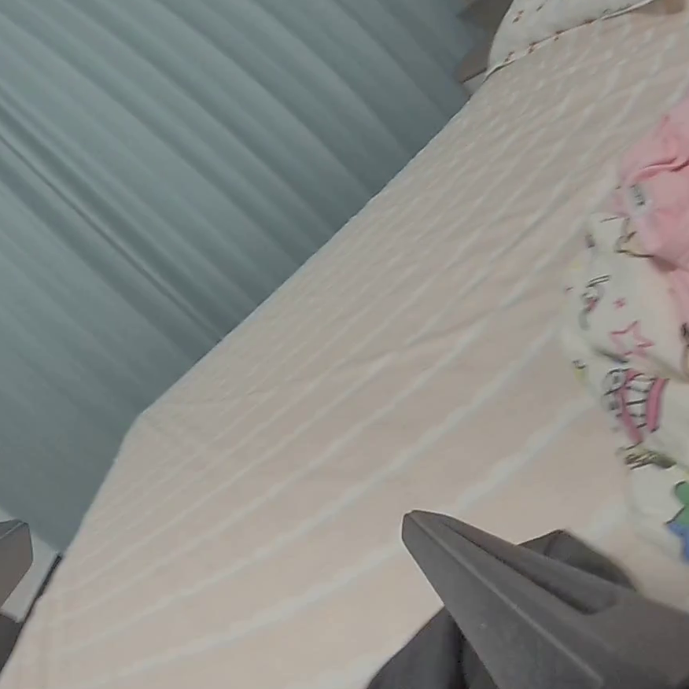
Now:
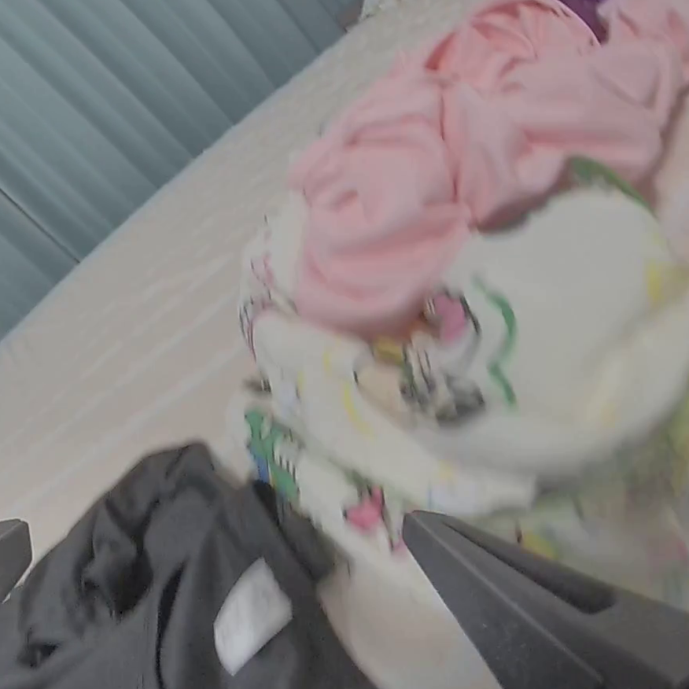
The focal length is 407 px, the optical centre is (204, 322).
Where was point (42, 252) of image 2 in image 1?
[179, 329]
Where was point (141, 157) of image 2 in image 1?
[276, 229]
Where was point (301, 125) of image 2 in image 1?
[488, 184]
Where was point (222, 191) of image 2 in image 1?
[416, 257]
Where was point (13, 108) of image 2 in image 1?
[146, 185]
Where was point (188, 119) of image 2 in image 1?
[319, 187]
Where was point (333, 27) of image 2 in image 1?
[449, 81]
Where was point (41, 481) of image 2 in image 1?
[297, 587]
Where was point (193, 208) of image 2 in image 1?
[382, 277]
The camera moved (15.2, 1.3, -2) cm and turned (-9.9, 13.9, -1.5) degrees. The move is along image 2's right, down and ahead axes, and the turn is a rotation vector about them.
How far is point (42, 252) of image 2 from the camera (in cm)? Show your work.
Match in image 1: (179, 329)
Lens distortion: too large to triangulate
Depth ~ 152.9 cm
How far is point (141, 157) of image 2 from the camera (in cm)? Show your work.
Match in image 1: (276, 229)
Lens distortion: too large to triangulate
Depth ~ 139.8 cm
